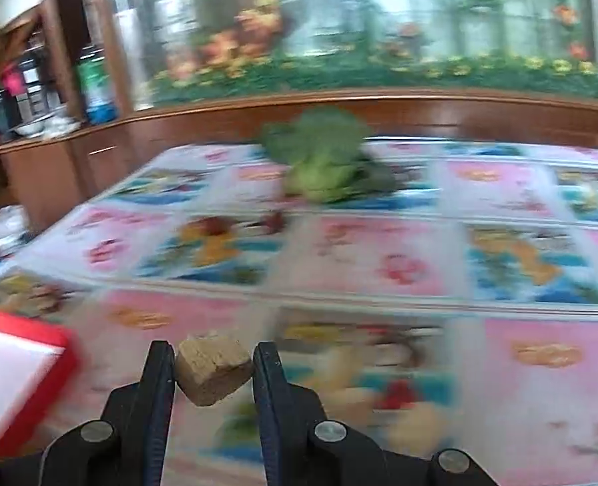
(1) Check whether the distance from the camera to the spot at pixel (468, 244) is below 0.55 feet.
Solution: no
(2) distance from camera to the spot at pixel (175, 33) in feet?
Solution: 4
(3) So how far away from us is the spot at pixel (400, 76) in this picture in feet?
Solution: 4
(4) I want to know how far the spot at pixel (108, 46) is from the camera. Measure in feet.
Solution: 4
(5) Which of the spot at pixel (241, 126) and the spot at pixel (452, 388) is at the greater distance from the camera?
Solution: spot at pixel (241, 126)
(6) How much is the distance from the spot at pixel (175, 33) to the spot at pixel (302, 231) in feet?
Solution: 4
